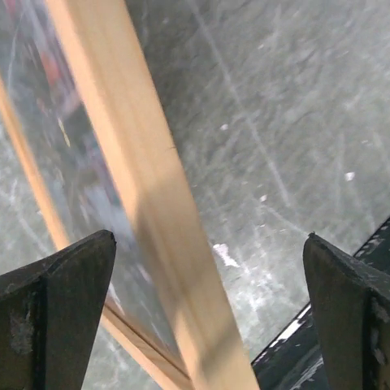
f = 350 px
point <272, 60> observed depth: 390 millimetres
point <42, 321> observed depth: 92 millimetres
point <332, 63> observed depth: 388 millimetres
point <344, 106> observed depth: 394 millimetres
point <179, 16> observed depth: 387 millimetres
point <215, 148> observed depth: 408 millimetres
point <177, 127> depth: 406 millimetres
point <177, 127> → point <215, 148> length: 50 millimetres
